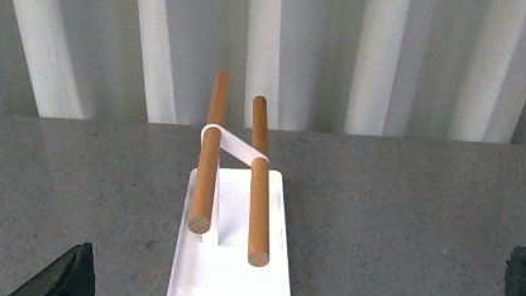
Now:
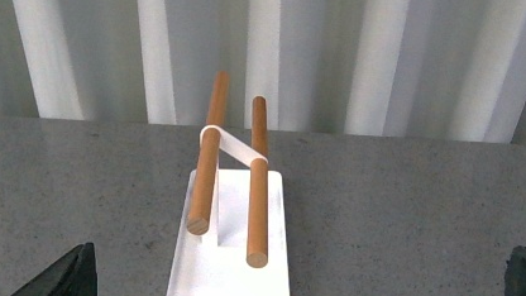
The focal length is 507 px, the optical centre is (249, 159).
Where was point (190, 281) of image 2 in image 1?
[190, 280]
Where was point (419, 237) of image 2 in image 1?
[419, 236]
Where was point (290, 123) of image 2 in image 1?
[290, 122]
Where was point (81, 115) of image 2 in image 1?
[81, 114]
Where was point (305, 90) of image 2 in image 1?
[305, 89]
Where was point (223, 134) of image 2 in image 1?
[224, 133]
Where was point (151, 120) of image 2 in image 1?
[151, 119]
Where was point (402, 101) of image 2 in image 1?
[402, 101]
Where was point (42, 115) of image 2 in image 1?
[41, 114]
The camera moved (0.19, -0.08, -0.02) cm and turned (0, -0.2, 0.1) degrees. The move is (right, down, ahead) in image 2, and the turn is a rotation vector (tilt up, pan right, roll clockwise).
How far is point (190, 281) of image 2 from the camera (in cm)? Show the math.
Same point in image 1: (190, 280)
Lens distortion: small
Corrected for the turn = (190, 280) rotated by (0, 0.2, -0.1) degrees = (192, 280)
Shift in x = 192 - 190 = 2 px, too small to triangulate
Depth by eye ≈ 46.2 cm
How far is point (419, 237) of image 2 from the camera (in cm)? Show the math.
Same point in image 1: (419, 236)
Lens distortion: small
Corrected for the turn = (419, 236) rotated by (0, 0.2, -0.1) degrees = (421, 236)
Shift in x = 421 - 419 = 2 px, too small to triangulate
Depth by eye ≈ 53.3 cm
